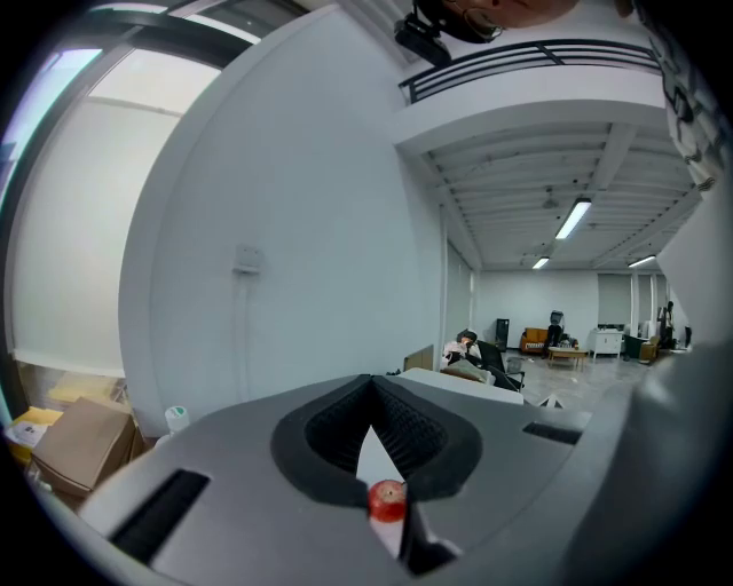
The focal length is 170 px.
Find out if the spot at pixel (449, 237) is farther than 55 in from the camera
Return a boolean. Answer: true
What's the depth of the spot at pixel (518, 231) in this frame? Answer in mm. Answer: Depth: 2543 mm.
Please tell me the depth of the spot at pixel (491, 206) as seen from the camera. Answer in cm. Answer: Depth: 204.8 cm.
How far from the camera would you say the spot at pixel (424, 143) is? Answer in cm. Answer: Estimated at 106.6 cm.
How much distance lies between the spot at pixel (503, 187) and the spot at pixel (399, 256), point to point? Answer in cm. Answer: My estimate is 182.5 cm.
